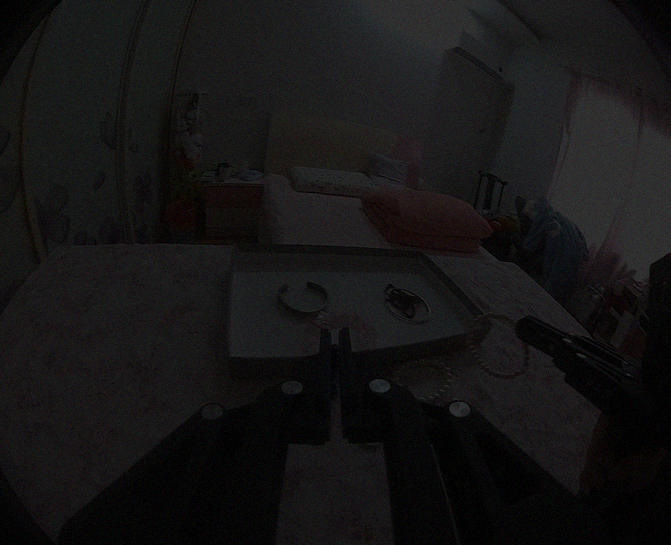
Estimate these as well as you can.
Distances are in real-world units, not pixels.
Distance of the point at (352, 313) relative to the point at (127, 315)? 0.283 metres
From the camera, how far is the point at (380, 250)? 0.436 metres
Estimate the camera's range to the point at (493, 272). 0.544 metres
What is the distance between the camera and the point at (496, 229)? 2.057 metres
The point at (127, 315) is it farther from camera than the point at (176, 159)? nope
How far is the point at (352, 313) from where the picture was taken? 0.311 metres
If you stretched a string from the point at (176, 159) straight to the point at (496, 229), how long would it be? 2.860 metres
